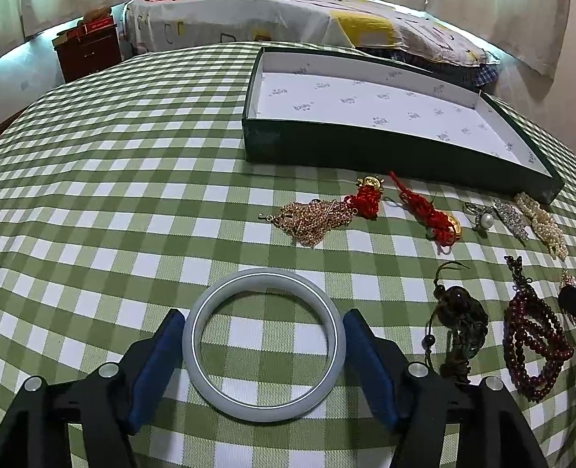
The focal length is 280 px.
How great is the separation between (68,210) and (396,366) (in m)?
0.21

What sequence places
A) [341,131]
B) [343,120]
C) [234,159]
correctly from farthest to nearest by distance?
[343,120], [234,159], [341,131]

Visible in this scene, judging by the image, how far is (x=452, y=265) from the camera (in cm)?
15.1

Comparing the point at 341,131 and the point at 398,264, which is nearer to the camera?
the point at 398,264

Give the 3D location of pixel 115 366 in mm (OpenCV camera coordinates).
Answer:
(-51, 39, 66)

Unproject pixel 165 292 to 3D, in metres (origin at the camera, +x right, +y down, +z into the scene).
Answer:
(-0.060, 0.029, 0.128)

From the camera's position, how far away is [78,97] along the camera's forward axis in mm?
294

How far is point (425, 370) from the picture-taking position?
71 millimetres

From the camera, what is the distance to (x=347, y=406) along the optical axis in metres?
0.10

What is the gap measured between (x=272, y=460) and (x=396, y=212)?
6.15 inches

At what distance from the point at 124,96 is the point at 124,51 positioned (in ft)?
7.09

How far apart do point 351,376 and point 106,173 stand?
8.40 inches

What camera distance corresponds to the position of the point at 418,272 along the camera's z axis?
147mm

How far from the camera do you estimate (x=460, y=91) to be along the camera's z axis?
32.1 cm

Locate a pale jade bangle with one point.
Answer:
(264, 344)

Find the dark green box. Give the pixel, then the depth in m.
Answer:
(379, 150), 0.181 m

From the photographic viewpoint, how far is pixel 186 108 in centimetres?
24.8

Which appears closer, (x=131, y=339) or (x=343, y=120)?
(x=131, y=339)

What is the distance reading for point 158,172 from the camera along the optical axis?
18.4 centimetres
